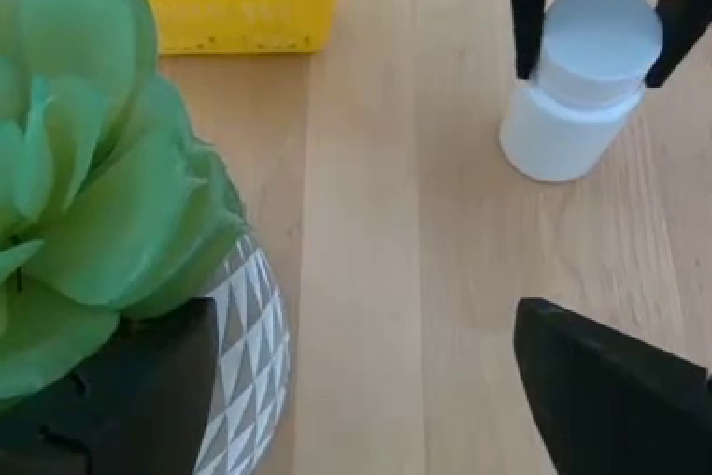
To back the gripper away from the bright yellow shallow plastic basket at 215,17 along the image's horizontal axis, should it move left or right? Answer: right
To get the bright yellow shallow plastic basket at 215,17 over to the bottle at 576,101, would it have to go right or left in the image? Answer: right
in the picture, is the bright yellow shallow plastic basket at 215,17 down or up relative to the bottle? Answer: up
